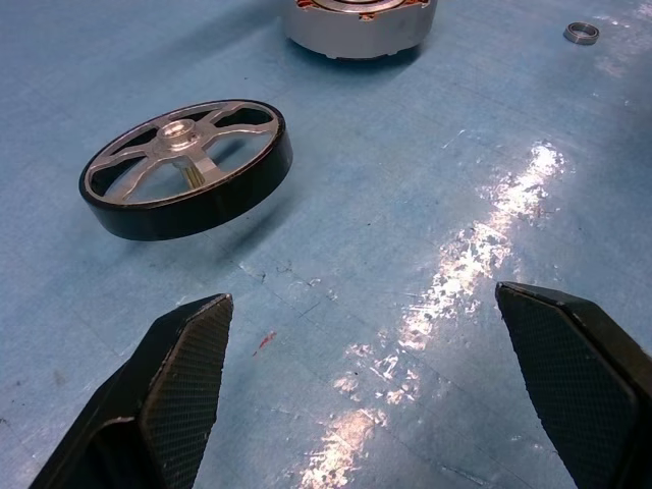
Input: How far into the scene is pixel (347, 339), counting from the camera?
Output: Pixel (347, 339) lies at roughly 0.132 m from the camera.
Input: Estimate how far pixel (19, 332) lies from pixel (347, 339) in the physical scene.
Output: distance from pixel (347, 339) to pixel (19, 332) is roughly 0.111 m
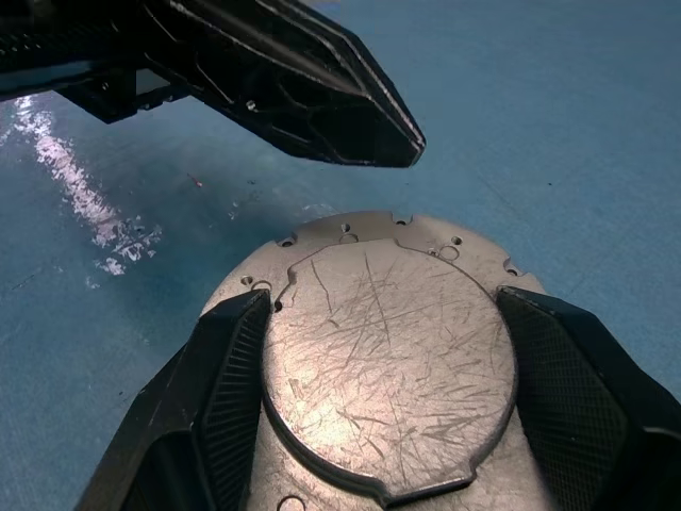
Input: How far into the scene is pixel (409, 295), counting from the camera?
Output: Pixel (409, 295) lies at roughly 0.099 m from the camera.
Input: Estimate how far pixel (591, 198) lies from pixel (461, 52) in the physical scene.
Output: distance from pixel (461, 52) to pixel (591, 198) is roughly 0.130 m
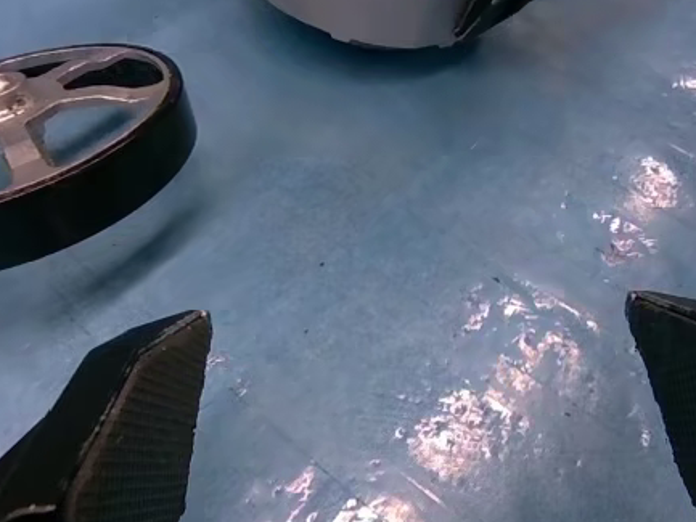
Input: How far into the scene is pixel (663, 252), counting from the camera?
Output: Pixel (663, 252) lies at roughly 0.156 m from the camera.
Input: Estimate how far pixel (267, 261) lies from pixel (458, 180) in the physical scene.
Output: distance from pixel (458, 180) to pixel (267, 261) is roughly 0.057 m
